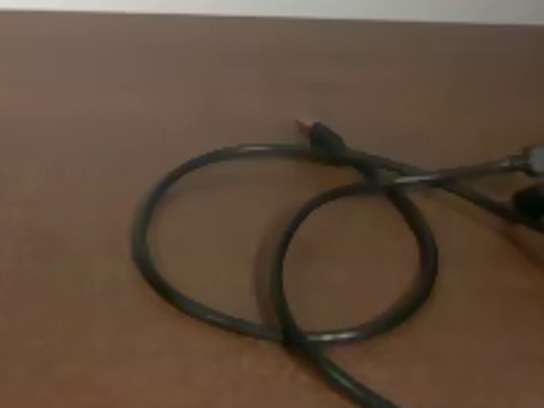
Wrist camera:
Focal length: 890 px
What distance separates the spot at (480, 53) from the camera?
[A] 218 millimetres
[B] 368 millimetres
[C] 623 millimetres
[C]
i need the depth for the spot at (365, 150)
[A] 269 millimetres
[B] 496 millimetres
[B]
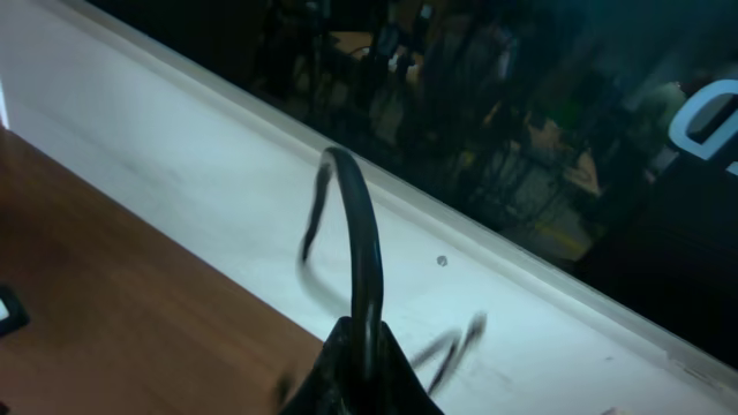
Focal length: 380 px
What distance separates the spot at (423, 81) from the camera?
[A] 555 millimetres
[B] 358 millimetres
[A]
i need the depth for the spot at (162, 233)
[A] 1582 millimetres
[B] 5494 millimetres
[C] 849 millimetres
[D] 2948 millimetres
[C]
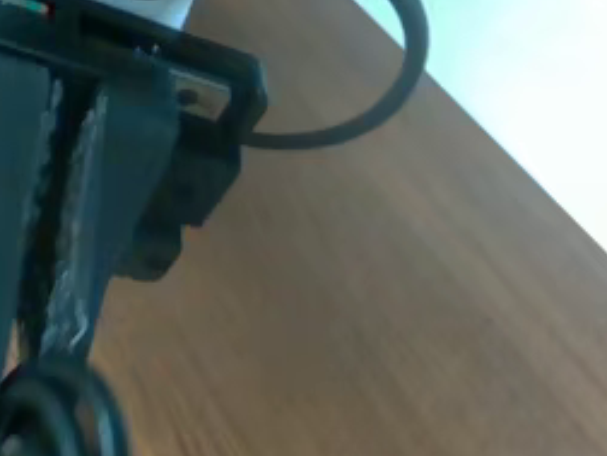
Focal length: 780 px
What distance separates the spot at (189, 440) from the camera?
[A] 2618 millimetres
[B] 468 millimetres
[C] 830 millimetres
[D] 1474 millimetres
[B]
i need the depth for the spot at (71, 153)
[A] 244 millimetres
[B] 171 millimetres
[C] 120 millimetres
[B]
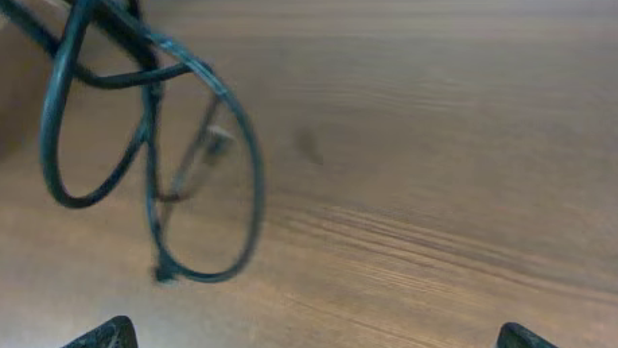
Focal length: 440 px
What distance separates the spot at (427, 347) from the camera?
[A] 372 millimetres
[B] 253 millimetres
[C] 546 millimetres
[A]
i need the depth for the spot at (492, 297)
[A] 88 millimetres
[B] 181 millimetres
[C] 372 millimetres
[D] 768 millimetres
[C]
